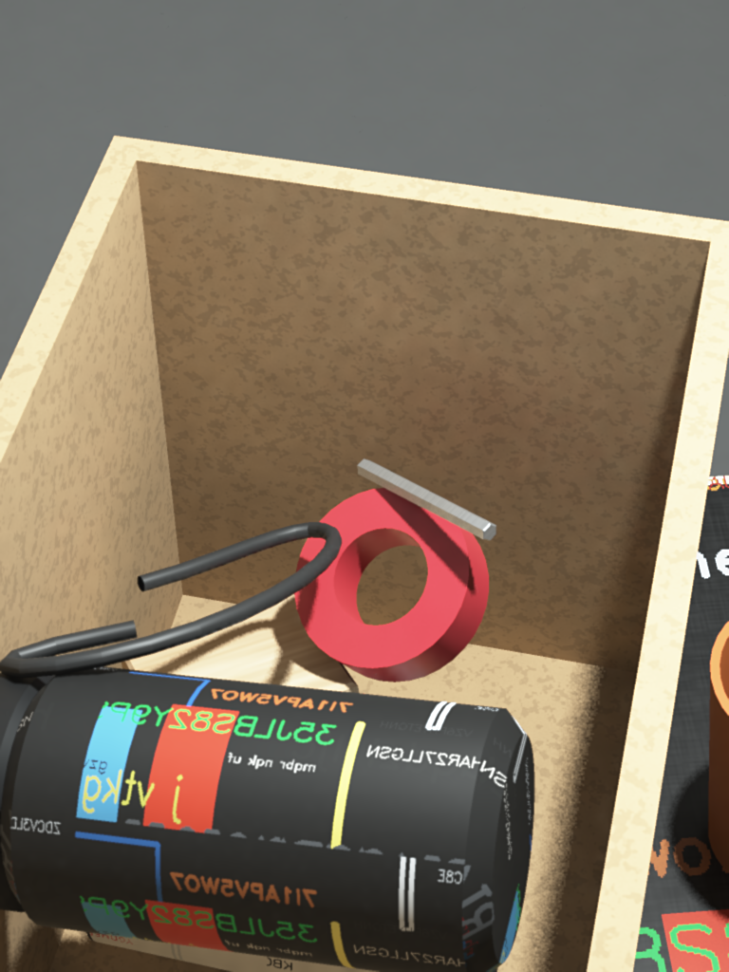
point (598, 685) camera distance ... 80.8 centimetres
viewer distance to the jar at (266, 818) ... 53.2 centimetres
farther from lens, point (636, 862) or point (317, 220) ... Point (317, 220)
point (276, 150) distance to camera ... 236.4 centimetres
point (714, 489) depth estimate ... 87.7 centimetres
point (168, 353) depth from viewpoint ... 73.8 centimetres
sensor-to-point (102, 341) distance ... 67.1 centimetres
